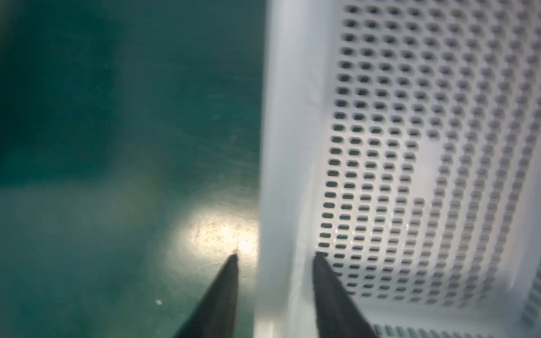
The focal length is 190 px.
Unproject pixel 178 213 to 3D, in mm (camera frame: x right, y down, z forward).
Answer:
(-95, 52, 195)

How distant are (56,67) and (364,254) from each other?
1.056 ft

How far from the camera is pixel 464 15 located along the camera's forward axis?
0.141m

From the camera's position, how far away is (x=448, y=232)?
0.160 meters

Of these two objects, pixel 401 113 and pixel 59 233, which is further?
pixel 59 233

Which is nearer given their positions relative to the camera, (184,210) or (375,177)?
(375,177)

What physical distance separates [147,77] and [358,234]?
0.229 m

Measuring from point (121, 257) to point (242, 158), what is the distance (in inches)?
6.86

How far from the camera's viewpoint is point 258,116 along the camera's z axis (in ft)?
0.570

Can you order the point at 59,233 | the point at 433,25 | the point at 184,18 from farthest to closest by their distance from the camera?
the point at 59,233 → the point at 184,18 → the point at 433,25

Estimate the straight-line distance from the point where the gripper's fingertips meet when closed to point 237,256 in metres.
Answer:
0.120

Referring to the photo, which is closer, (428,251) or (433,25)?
(433,25)

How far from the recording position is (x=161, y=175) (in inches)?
7.43

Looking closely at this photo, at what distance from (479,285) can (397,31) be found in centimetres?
21.6

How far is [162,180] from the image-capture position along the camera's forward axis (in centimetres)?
19.0

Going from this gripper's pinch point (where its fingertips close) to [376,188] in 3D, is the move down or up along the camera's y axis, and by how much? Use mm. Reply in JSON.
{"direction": "up", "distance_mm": 28}

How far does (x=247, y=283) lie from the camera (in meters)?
0.206

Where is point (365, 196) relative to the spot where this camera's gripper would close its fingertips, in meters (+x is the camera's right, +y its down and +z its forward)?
(0.081, -0.021, 0.064)

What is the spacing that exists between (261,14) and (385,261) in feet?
0.739

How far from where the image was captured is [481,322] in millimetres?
177

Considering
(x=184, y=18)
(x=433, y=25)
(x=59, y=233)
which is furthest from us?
(x=59, y=233)

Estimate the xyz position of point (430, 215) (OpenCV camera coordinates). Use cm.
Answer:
(13.4, 4.4, 15.9)

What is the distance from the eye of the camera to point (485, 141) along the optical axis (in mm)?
149

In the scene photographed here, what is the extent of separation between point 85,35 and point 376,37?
0.248 m

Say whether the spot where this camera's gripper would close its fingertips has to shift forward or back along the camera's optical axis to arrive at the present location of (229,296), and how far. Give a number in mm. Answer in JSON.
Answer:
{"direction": "back", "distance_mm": 23}

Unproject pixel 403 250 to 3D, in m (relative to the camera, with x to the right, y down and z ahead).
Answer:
(0.115, 0.074, 0.163)

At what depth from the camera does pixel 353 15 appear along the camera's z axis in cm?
14.3
